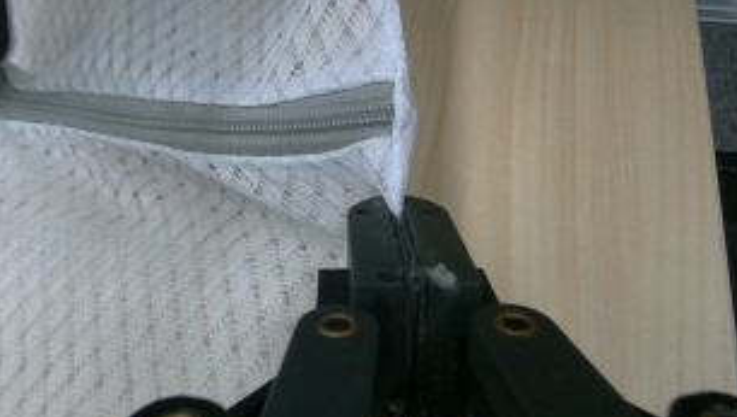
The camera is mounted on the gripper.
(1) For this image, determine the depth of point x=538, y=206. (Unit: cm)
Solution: 13.9 centimetres
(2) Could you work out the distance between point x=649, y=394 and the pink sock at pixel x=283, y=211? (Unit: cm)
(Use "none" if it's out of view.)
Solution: none
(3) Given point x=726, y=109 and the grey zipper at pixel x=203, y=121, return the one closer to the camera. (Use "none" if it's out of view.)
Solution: the grey zipper at pixel x=203, y=121
